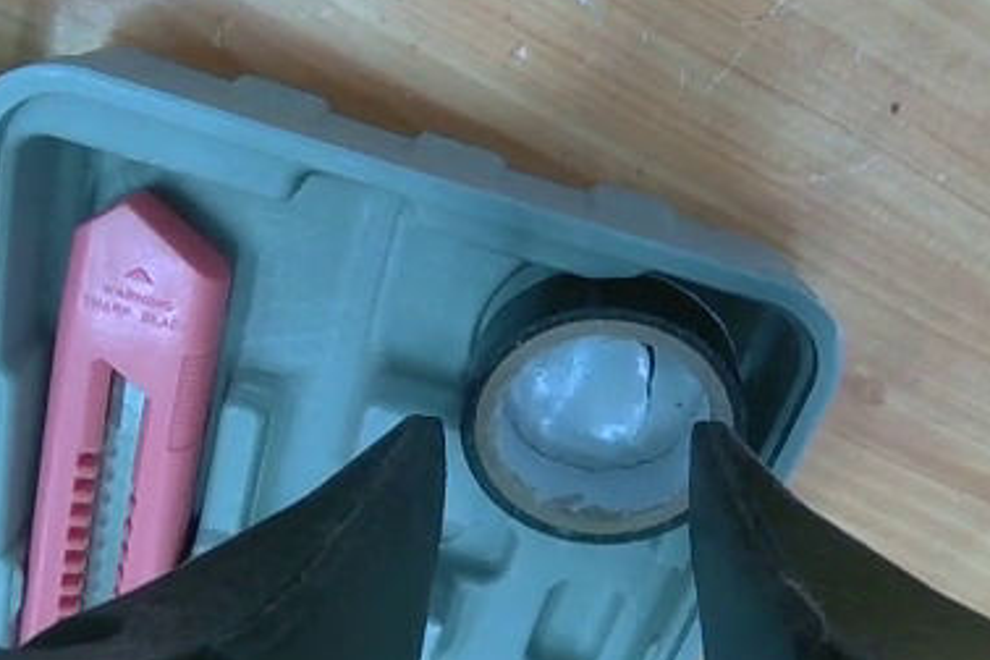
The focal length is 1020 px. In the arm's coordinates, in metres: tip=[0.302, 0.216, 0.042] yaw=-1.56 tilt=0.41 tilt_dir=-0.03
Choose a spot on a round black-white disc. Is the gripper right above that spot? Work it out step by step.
Round black-white disc: at (595, 407)
Going straight down, the gripper lands at: (565, 409)
Error right in the picture ≈ 0.004 m
Error up in the picture ≈ 0.000 m
Picture right, in the arm's axes = (cos(yaw), sin(yaw)) = (cos(-1.56), sin(-1.56)) = (0.011, -1.000)
Picture up, in the arm's axes = (-sin(yaw), cos(yaw)) = (1.000, 0.011)
Move = error right × picture right + error up × picture up = 0.004 × (0.011, -1.000) + 0.000 × (1.000, 0.011) = (0.000, -0.004) m
New position = tip + move = (0.302, 0.216) + (0.000, -0.004) = (0.302, 0.212) m
Length of the move = √(0.000² + (-0.004)²) = 0.004 m
Lined up (within 0.02 m)? 0.004 < 0.02, so yes
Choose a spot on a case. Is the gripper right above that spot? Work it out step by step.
Case: at (331, 137)
Going straight down, the gripper lands at: (565, 409)
Error right in the picture ≈ -0.031 m
Error up in the picture ≈ 0.045 m
Picture right, in the arm's axes = (cos(yaw), sin(yaw)) = (cos(-1.56), sin(-1.56)) = (0.011, -1.000)
Picture up, in the arm's axes = (-sin(yaw), cos(yaw)) = (1.000, 0.011)
Move = error right × picture right + error up × picture up = -0.031 × (0.011, -1.000) + 0.045 × (1.000, 0.011) = (0.045, 0.031) m
New position = tip + move = (0.302, 0.216) + (0.045, 0.031) = (0.347, 0.247) m
Length of the move = √(0.045² + 0.031²) = 0.055 m
Lined up (within 0.02 m)? 0.055 ≥ 0.02, so no
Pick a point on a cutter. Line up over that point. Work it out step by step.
Cutter: at (121, 402)
Going straight down, the gripper lands at: (565, 409)
Error right in the picture ≈ -0.070 m
Error up in the picture ≈ 0.001 m
Picture right, in the arm's axes = (cos(yaw), sin(yaw)) = (cos(-1.56), sin(-1.56)) = (0.011, -1.000)
Picture up, in the arm's axes = (-sin(yaw), cos(yaw)) = (1.000, 0.011)
Move = error right × picture right + error up × picture up = -0.070 × (0.011, -1.000) + 0.001 × (1.000, 0.011) = (0.000, 0.070) m
New position = tip + move = (0.302, 0.216) + (0.000, 0.070) = (0.302, 0.286) m
Length of the move = √(0.000² + 0.070²) = 0.070 m
Lined up before moving (within 0.02 m)? 0.070 ≥ 0.02, so no
